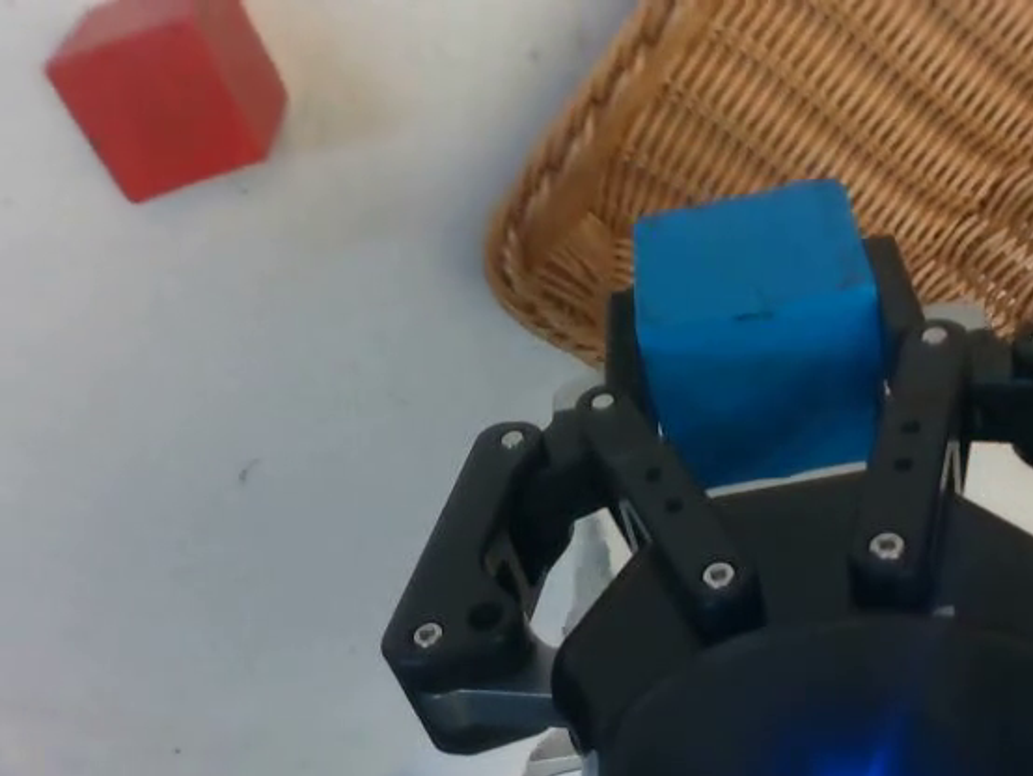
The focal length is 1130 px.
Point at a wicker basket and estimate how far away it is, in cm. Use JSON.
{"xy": [1009, 135], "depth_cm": 40.9}
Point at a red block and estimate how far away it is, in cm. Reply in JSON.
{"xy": [172, 88], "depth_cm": 34.3}
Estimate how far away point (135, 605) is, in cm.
55.6
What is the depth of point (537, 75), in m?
0.398
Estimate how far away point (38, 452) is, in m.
0.492
